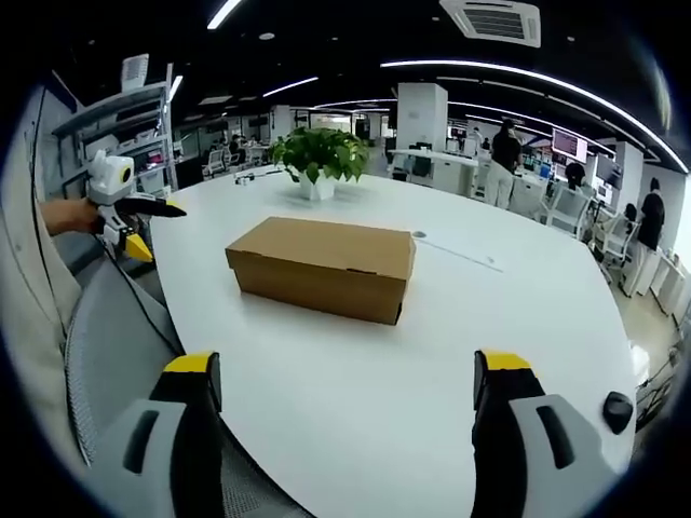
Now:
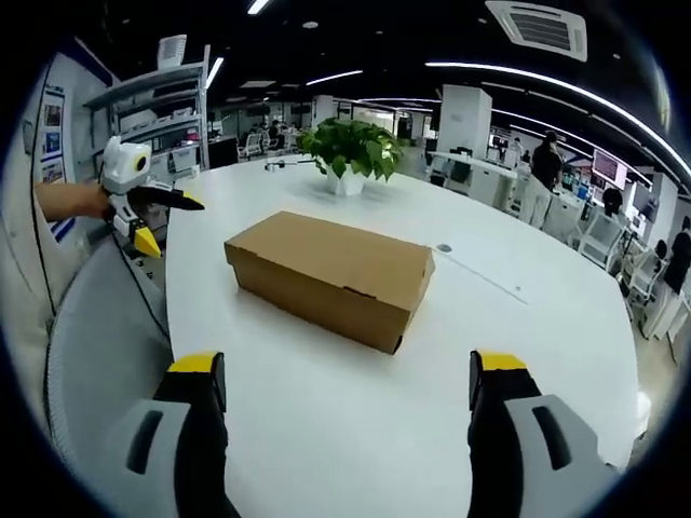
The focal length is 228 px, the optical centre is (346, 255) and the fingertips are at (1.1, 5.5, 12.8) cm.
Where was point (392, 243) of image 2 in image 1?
[376, 232]
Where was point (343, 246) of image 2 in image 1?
[336, 239]
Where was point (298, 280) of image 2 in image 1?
[300, 271]
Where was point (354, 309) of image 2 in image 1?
[355, 289]
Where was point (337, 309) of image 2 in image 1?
[338, 293]
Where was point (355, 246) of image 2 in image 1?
[347, 238]
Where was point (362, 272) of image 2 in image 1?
[357, 256]
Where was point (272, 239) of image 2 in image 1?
[269, 240]
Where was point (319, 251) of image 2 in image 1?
[316, 245]
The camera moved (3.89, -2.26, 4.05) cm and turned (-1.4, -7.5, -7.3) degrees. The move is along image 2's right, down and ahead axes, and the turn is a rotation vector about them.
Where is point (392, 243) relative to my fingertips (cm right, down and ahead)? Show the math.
Match in image 1: (376, 232)
Lens distortion: small
Corrected for the turn = (376, 232) rotated by (1.4, 7.5, 7.3) degrees = (410, 232)
Disparity in x = 410 - 392 = 18 px
Pixels from centre = 410 - 346 = 64 px
Depth = (focal length × move right - pixels from centre × move ahead) / disparity = (228 × 3.89 - 64 × 4.05) / 18 = (886.92 - 259.2) / 18 = 627.72 / 18 = 34.9 cm
Right of the camera = (x - centre x) × depth / focal length = (392 - 346) × 34.9 / 228 = 7.0 cm
Down from the camera = (y - centre y) × depth / focal length = (243 - 255) × 34.9 / 228 = -1.8 cm
Offset = (right, down, depth) - fingertips = (7.0, -1.8, 34.9) - (1.1, 5.5, 12.8) = (5.9, -7.3, 22.1) cm
Would closing now pinch that exact spot? no
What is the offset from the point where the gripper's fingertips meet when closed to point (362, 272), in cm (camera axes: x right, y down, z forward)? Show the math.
Match in image 1: (357, 256)
Lens distortion: small
Corrected for the turn = (357, 256) rotated by (1.4, 7.5, 7.3) degrees = (387, 254)
Disparity in x = 387 - 362 = 25 px
Pixels from centre = 387 - 346 = 41 px
Depth = (focal length × move right - pixels from centre × move ahead) / disparity = (228 × 3.89 - 41 × 4.05) / 25 = (886.92 - 166.05) / 25 = 720.87 / 25 = 28.8 cm
Right of the camera = (x - centre x) × depth / focal length = (362 - 346) × 28.8 / 228 = 2.0 cm
Down from the camera = (y - centre y) × depth / focal length = (272 - 255) × 28.8 / 228 = 2.1 cm
Offset = (right, down, depth) - fingertips = (2.0, 2.1, 28.8) - (1.1, 5.5, 12.8) = (0.9, -3.4, 16.0) cm
Would closing now pinch that exact spot? no
